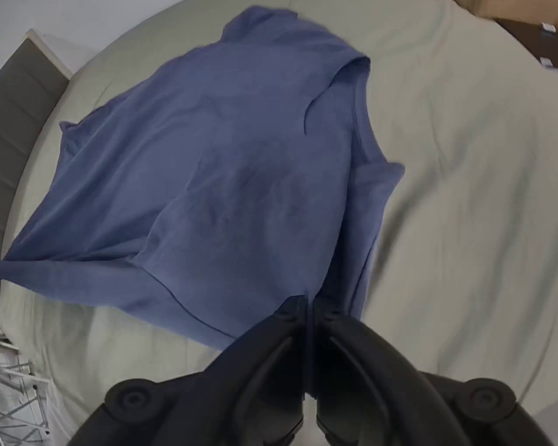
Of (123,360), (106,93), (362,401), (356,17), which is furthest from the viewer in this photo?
(106,93)

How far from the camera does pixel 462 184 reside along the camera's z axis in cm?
18.8

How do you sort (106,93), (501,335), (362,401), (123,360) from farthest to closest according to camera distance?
(106,93), (123,360), (501,335), (362,401)

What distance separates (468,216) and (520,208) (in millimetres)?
65

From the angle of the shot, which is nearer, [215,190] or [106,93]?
[215,190]

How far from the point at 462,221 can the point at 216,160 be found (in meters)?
0.25

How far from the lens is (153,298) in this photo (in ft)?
0.73

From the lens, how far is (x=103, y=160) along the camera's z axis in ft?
1.00

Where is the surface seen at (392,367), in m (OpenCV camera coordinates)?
(0.031, 0.042, 0.058)

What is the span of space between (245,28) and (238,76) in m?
0.16

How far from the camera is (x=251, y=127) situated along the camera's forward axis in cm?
25.3

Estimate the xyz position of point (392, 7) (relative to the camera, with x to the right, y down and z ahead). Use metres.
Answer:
(0.197, -0.390, 0.300)

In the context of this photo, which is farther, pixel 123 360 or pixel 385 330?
pixel 123 360

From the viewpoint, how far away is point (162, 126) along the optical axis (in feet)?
0.95

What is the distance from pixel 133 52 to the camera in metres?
0.53

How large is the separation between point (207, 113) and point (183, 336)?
9.86 inches

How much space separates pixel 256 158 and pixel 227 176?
0.03m

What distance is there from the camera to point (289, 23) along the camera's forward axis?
0.31 m

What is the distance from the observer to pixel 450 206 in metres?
0.19

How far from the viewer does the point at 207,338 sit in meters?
0.20

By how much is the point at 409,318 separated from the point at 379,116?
20.4 cm

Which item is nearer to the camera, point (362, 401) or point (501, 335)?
point (362, 401)

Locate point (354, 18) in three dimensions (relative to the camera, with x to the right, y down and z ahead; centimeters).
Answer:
(11.9, -34.3, 30.8)
